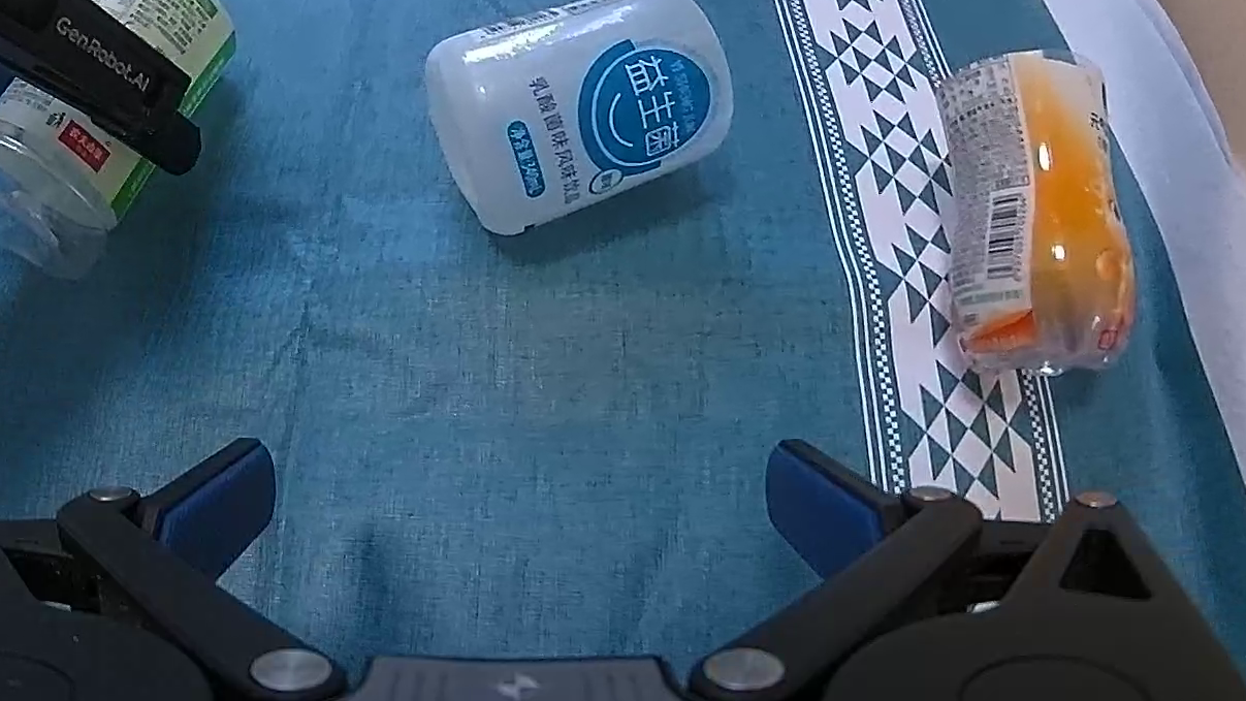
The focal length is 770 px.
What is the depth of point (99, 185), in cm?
21.8
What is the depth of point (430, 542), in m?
0.20
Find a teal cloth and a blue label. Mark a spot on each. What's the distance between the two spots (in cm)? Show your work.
Teal cloth: pixel (523, 442), depth ≈ 20.8 cm
Blue label: pixel (644, 102), depth ≈ 20.2 cm
Difference across the image ≈ 9.8 cm
Depth difference = 20.8 - 20.2 = 0.6 cm
Distance = sqrt(difference across the image^2 + depth difference^2) = sqrt(9.8^2 + 0.6^2) = 9.8 cm
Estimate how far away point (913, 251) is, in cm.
23.1
